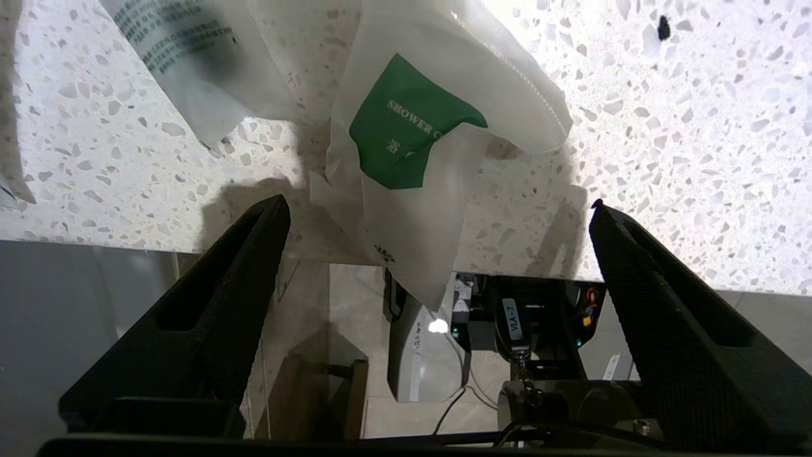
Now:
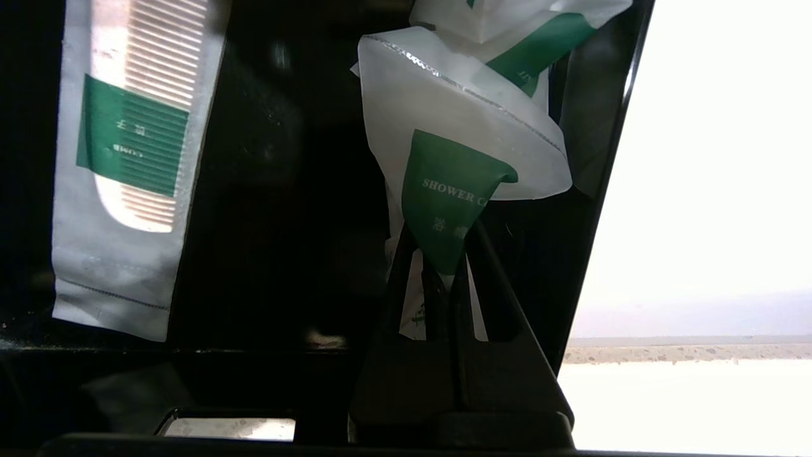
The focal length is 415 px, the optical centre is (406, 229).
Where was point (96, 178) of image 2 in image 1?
out of view
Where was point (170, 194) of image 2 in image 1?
out of view
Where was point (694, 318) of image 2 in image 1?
out of view
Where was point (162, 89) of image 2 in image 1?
out of view
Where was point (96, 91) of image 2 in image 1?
out of view
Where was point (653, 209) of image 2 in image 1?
out of view
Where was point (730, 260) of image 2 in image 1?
out of view
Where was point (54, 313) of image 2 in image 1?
out of view
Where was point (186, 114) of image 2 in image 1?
out of view
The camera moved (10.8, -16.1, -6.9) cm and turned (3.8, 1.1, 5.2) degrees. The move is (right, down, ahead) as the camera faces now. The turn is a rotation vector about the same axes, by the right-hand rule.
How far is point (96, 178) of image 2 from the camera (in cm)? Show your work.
Same point in image 1: out of view, so can't triangulate
Depth: about 12.7 cm
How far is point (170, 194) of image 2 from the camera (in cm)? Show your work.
Same point in image 1: out of view, so can't triangulate
Depth: about 13.1 cm
